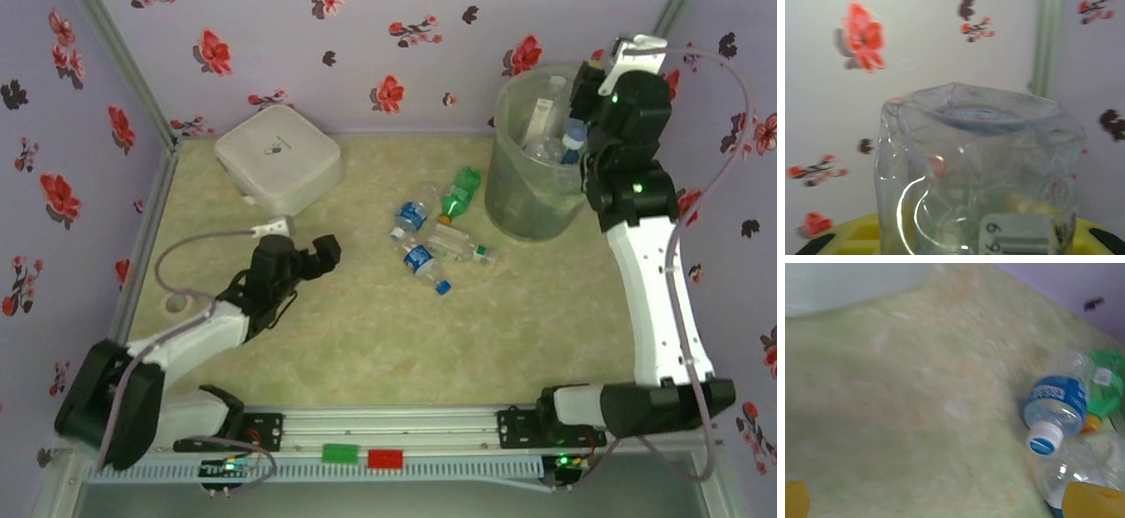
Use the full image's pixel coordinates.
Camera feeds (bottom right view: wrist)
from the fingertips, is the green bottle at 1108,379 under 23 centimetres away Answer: No
